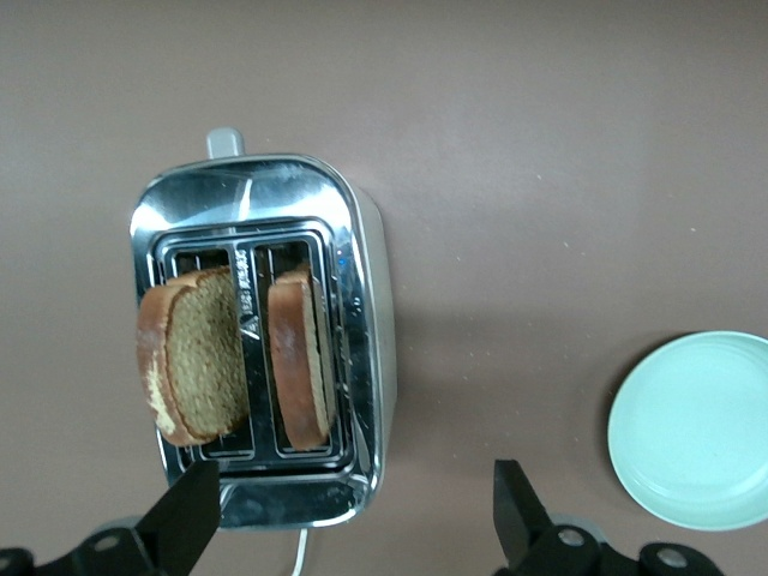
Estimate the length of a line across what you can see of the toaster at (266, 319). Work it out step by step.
Actual size ≈ 24.4 cm
Opposite edges: (250, 157), (287, 528)
Size in the image = √((287 − 250)² + (528 − 157)²) = 373 px
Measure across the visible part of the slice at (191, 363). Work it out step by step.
Actual size ≈ 10.0 cm
Opposite edges: (179, 277), (202, 443)
Size in the image = √((202 − 179)² + (443 − 277)²) = 168 px
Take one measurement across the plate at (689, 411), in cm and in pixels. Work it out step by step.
Actual size ≈ 19.2 cm
Opposite edges: (688, 336), (688, 527)
Size in the image = 527 − 336 = 191 px
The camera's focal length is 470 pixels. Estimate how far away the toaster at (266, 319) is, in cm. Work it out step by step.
Distance from the camera = focal length × actual size ÷ size in the image = 470 × 24.4 ÷ 373 = 30.7 cm
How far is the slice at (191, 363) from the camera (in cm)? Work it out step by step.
Distance from the camera = focal length × actual size ÷ size in the image = 470 × 10.0 ÷ 168 = 28.0 cm
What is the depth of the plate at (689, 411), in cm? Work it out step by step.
Distance from the camera = focal length × actual size ÷ size in the image = 470 × 19.2 ÷ 191 = 47.2 cm
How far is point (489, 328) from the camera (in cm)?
46.9
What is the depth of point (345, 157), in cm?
45.9
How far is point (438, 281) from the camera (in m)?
0.467
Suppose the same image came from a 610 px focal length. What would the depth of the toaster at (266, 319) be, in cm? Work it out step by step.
Distance from the camera = focal length × actual size ÷ size in the image = 610 × 24.4 ÷ 373 = 39.9 cm
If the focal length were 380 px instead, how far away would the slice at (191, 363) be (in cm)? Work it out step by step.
Distance from the camera = focal length × actual size ÷ size in the image = 380 × 10.0 ÷ 168 = 22.6 cm
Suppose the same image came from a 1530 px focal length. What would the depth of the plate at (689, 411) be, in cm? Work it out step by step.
Distance from the camera = focal length × actual size ÷ size in the image = 1530 × 19.2 ÷ 191 = 153.8 cm
